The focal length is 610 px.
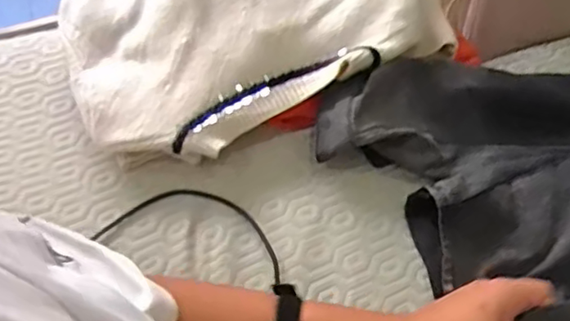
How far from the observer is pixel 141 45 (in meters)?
0.691

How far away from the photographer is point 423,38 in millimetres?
659

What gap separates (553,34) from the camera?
2.547 feet

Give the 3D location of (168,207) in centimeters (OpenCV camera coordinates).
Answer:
(-11.8, 4.8, 64.4)

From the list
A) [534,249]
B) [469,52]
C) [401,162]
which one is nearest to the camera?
[534,249]

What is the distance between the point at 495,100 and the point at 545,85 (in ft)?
0.200

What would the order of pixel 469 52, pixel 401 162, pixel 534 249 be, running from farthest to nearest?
pixel 469 52 → pixel 401 162 → pixel 534 249

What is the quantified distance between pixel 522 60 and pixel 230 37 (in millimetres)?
365

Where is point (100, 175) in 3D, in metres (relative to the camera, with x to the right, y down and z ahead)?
(-0.194, 0.015, 0.672)

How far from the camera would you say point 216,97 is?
655mm

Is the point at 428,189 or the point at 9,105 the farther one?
the point at 9,105

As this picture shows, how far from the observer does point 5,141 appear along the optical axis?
70.4 cm

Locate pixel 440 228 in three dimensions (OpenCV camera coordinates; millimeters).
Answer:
(148, 64, 568)

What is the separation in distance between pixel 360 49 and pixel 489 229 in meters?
0.227

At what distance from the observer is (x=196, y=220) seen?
636 mm

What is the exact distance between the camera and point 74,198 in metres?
0.666

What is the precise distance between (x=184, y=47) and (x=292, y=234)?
235 millimetres

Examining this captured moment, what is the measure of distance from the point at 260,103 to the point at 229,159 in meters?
0.070

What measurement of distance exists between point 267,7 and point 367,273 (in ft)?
1.016

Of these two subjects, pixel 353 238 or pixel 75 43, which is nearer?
pixel 353 238

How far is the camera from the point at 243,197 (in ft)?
2.125

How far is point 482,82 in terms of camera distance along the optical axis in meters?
0.649
